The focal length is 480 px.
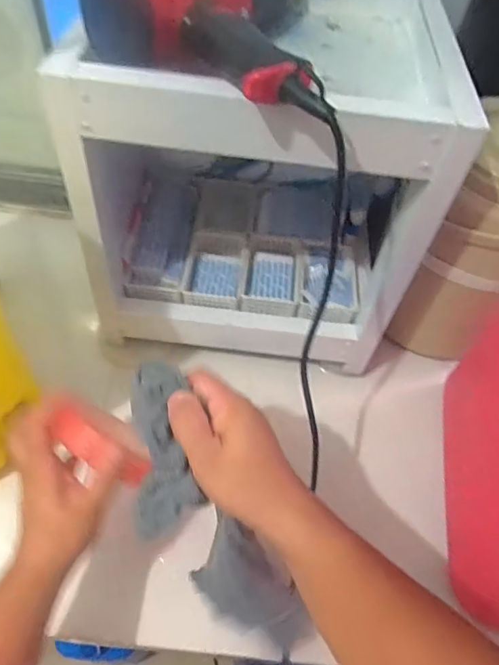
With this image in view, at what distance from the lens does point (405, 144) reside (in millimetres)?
403

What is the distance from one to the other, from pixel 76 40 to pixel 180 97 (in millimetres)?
106

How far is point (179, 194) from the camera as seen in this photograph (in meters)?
0.714

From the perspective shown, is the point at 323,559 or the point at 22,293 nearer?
the point at 323,559

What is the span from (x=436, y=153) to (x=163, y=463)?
32.9 cm

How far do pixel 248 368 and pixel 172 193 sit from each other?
28.7 cm

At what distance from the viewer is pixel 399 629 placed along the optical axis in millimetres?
308

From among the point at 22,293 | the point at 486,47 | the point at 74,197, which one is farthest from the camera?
the point at 22,293

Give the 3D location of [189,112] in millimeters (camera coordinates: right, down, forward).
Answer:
(-51, -183, 409)

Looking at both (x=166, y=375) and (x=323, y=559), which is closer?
(x=323, y=559)

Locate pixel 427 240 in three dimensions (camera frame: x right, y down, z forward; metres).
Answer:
(0.171, -0.088, 0.472)

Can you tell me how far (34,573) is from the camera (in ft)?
1.168

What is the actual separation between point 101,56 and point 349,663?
51.1cm

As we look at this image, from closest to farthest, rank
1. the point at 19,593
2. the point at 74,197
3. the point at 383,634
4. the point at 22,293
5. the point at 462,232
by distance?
the point at 383,634 → the point at 19,593 → the point at 74,197 → the point at 462,232 → the point at 22,293

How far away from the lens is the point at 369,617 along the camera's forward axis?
1.029 ft

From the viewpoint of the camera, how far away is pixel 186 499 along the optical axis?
1.105 feet

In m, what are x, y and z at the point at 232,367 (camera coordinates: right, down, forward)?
(-0.024, 0.048, 0.651)

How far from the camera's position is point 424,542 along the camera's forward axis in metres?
0.542

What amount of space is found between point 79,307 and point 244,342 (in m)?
0.271

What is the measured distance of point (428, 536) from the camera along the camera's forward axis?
0.543 m

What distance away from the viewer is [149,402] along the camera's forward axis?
35.3 centimetres

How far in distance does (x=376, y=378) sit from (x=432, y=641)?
0.397 metres

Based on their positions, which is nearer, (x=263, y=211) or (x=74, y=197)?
(x=74, y=197)
